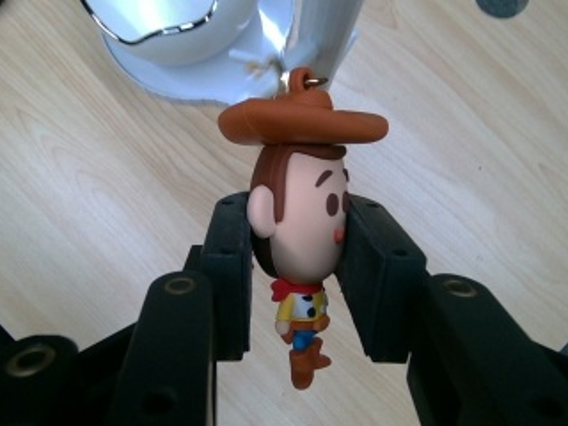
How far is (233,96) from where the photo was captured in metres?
0.320

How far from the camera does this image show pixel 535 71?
348 millimetres

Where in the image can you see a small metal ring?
(313, 82)

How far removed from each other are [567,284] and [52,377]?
0.402 m

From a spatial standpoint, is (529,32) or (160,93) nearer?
(160,93)

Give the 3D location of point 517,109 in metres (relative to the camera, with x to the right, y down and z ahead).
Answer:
(0.203, -0.091, 0.346)

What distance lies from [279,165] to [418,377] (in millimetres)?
53

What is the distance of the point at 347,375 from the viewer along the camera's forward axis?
32.9cm

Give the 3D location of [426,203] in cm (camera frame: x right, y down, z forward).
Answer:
(12.2, -0.8, 33.8)

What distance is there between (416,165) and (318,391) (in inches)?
8.25

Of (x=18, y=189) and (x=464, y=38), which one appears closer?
(x=18, y=189)

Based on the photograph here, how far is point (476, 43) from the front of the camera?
34.6cm

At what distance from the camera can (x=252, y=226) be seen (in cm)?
9.3

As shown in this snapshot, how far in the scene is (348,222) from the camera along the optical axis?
9.7cm

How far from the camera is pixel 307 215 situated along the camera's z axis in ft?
0.299

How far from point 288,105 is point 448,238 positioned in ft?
0.952

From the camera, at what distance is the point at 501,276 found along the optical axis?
1.113 feet
